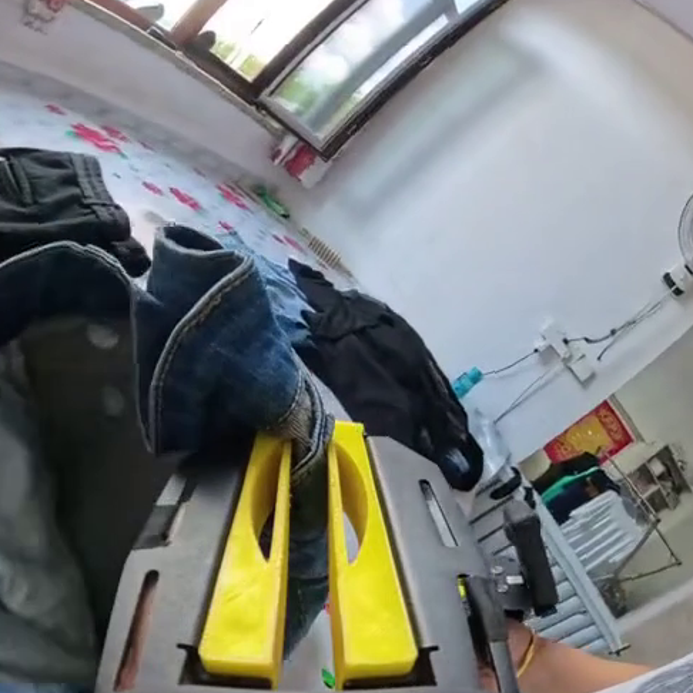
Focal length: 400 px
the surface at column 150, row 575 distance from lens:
6 centimeters
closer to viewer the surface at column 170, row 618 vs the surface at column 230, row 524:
the surface at column 170, row 618
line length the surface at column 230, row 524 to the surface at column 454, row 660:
5 centimeters
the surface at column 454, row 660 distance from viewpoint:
5 centimeters
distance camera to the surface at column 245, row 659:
5 centimeters
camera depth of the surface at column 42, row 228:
36 centimeters
